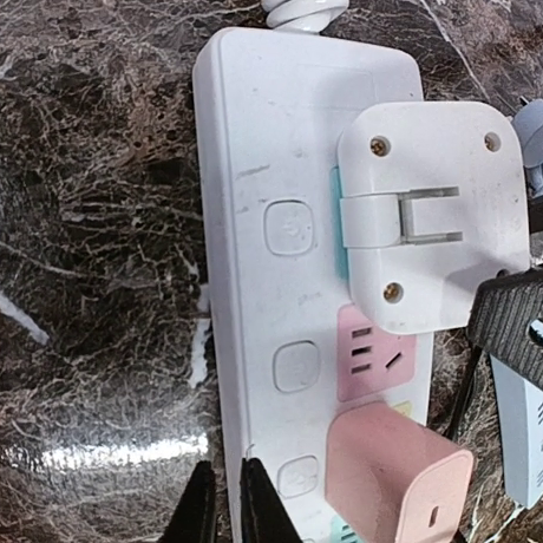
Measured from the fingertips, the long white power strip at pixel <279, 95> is 103 millimetres away.
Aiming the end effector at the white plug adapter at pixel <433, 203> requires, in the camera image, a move up.
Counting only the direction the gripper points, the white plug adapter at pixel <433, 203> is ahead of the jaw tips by 34 millimetres.
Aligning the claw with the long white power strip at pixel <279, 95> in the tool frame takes 14 millimetres to the right and 86 millimetres up.
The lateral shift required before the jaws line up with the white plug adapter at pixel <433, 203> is 55 millimetres to the right.
